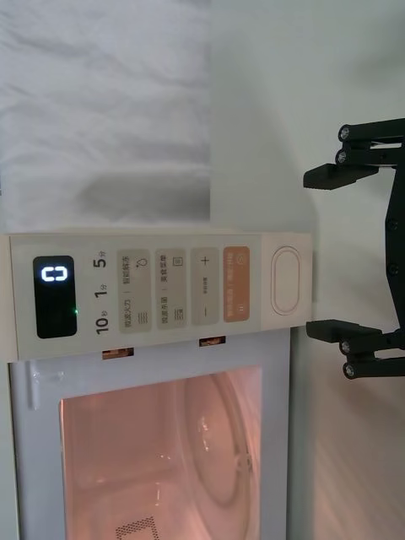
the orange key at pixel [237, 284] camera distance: 26 centimetres
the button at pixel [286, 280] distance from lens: 28 centimetres
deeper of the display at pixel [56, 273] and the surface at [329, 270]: The surface at [329, 270]
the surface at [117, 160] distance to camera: 54 centimetres
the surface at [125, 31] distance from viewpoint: 51 centimetres
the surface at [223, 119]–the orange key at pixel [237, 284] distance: 30 centimetres
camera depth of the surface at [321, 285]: 30 centimetres
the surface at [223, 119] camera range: 46 centimetres
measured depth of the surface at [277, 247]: 27 centimetres
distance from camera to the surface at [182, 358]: 25 centimetres
